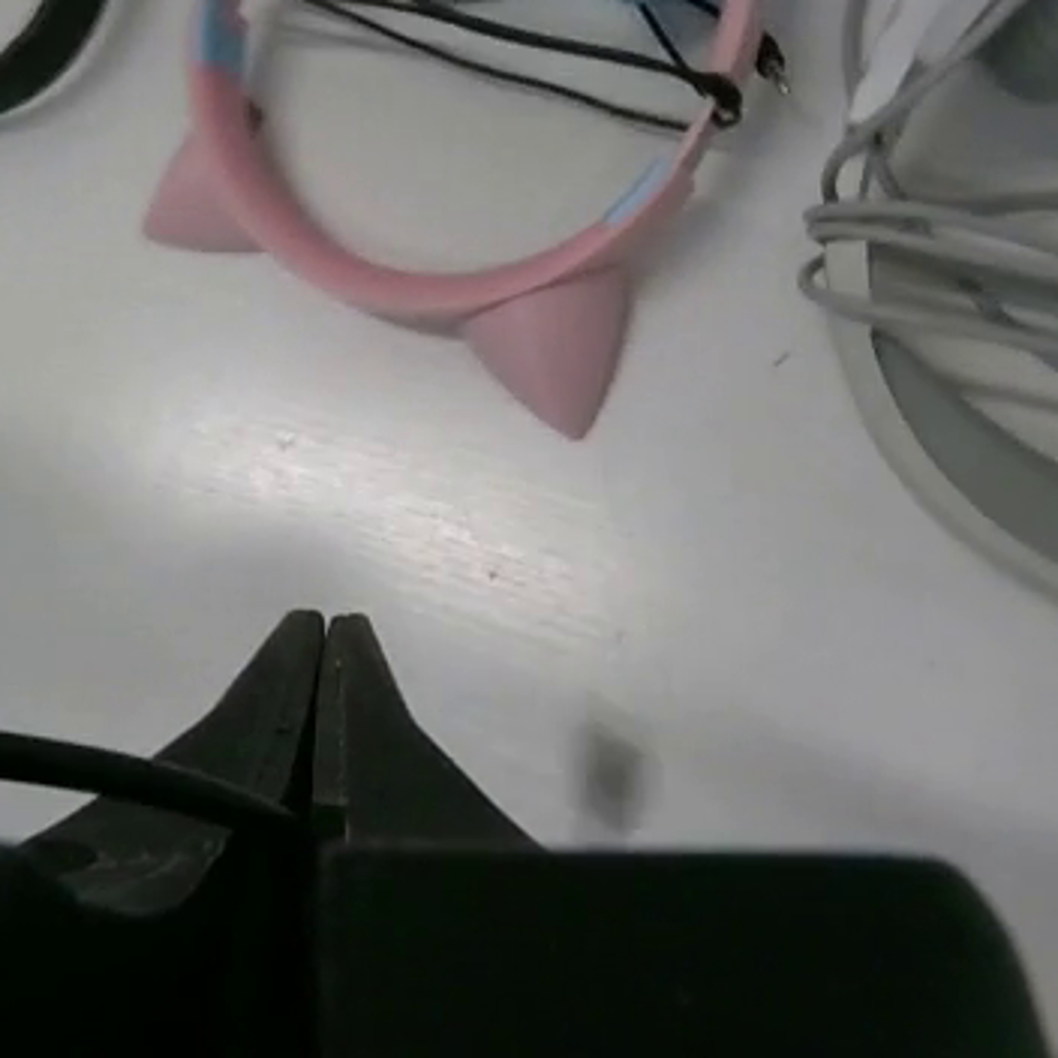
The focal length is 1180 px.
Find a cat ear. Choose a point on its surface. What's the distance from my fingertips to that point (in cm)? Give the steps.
Where the fingertips would meet: at (325, 636), depth: about 14.9 cm
Cat ear: at (548, 344), depth: about 33.9 cm
Ahead = object depth - fingertip depth = 33.9 - 14.9 = 19.0 cm
Right of the fingertips: about 5.7 cm
Down from the fingertips: about -5.9 cm
Total distance = sqrt(ahead^2 + right^2 + down^2) = sqrt(19.0^2 + 5.7^2 + (-5.9)^2) = 20.7 cm
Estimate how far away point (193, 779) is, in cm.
8.9
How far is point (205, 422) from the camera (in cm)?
39.4
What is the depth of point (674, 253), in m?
0.350
